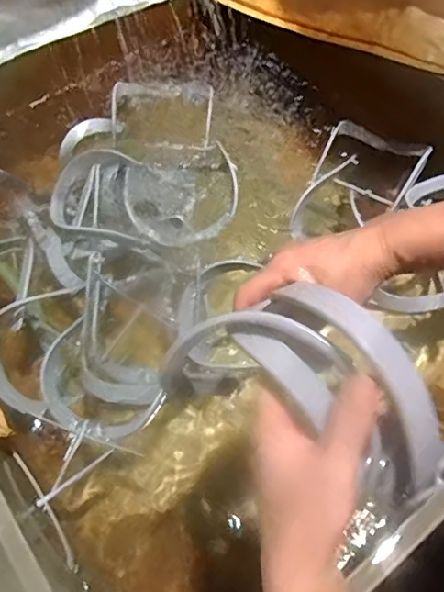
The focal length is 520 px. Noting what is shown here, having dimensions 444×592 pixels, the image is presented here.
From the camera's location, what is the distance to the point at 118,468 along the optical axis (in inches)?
29.33

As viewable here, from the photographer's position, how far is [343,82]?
0.881 metres

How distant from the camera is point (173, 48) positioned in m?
0.950

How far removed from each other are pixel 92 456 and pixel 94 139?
505 mm

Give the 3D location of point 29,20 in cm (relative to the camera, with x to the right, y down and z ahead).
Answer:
(-31.7, -45.4, 86.8)

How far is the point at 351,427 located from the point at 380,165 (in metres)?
0.681

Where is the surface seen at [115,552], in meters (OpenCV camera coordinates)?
(-0.138, 0.331, 0.661)

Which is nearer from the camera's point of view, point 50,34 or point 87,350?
point 87,350

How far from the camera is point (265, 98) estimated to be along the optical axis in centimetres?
91.6

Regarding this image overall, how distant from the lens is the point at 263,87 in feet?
3.039

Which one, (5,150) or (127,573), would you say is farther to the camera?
(5,150)

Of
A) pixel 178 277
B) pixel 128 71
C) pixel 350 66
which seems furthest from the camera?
pixel 128 71

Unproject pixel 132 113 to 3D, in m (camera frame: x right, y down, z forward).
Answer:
(-0.156, -0.319, 0.914)

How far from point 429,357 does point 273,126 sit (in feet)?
1.492

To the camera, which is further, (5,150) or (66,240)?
(5,150)

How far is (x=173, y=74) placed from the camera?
3.133 ft

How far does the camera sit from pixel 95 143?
863mm

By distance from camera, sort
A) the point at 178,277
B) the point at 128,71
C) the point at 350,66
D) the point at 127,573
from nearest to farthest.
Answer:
the point at 127,573 < the point at 178,277 < the point at 350,66 < the point at 128,71

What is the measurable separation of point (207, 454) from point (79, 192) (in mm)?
455

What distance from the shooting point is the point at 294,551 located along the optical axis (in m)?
0.263

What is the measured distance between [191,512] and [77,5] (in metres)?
0.846

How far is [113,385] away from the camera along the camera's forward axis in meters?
0.698

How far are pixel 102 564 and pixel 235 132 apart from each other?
0.680 m
